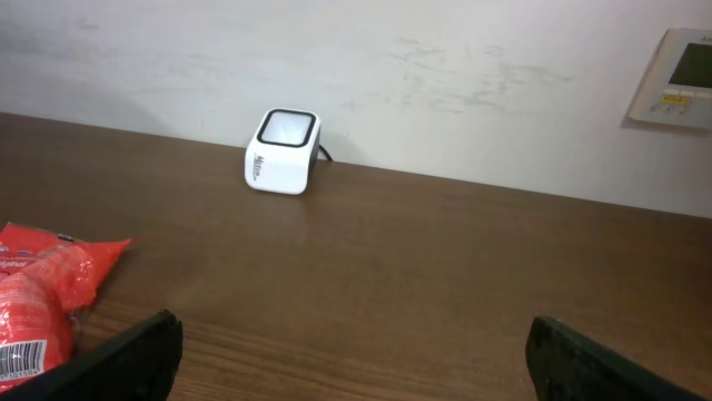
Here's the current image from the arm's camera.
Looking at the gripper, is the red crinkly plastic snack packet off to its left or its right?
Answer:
left
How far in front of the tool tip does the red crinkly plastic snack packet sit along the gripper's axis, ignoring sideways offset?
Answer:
approx. 16.1 cm
